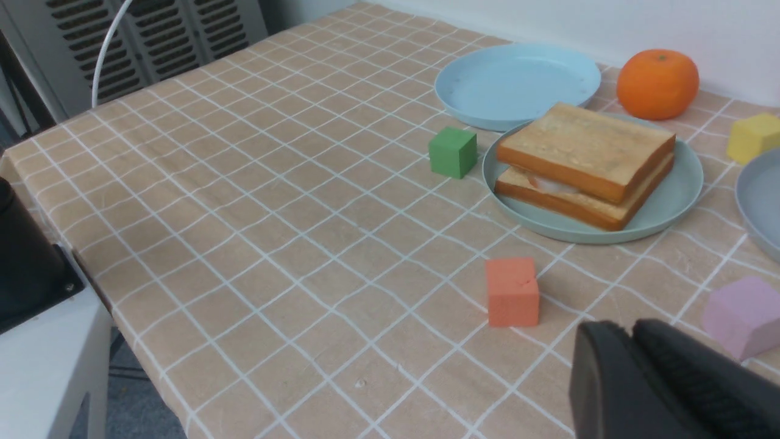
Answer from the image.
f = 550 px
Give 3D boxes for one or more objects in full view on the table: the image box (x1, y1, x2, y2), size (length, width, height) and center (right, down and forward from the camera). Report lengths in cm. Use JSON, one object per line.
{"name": "red block", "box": [485, 257, 539, 327], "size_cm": [3.4, 3.4, 3.4], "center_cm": [8.7, 5.5, 39.4]}

